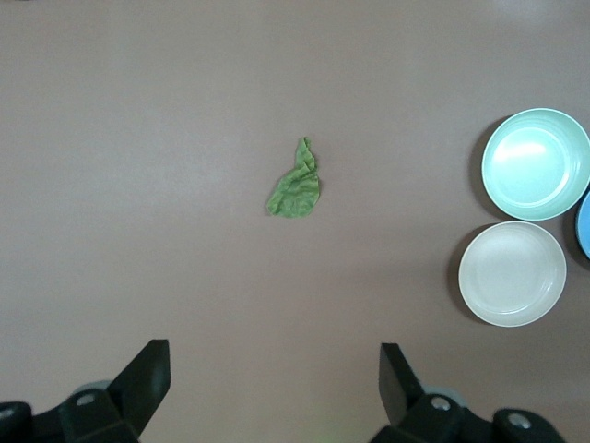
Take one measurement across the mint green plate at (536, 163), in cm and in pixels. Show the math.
True size ≈ 19.7 cm
Edges: (536, 109), (536, 220)
Size in pixels = 220 - 109 = 111 px
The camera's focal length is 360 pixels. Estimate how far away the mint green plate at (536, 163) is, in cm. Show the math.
Depth = focal length * true size / size in pixels = 360 * 19.7 / 111 = 63.9 cm
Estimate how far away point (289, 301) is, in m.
0.680
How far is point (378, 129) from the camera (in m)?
0.651
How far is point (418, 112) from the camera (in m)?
0.648
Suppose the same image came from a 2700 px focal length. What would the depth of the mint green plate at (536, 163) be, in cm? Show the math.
Depth = focal length * true size / size in pixels = 2700 * 19.7 / 111 = 479.2 cm
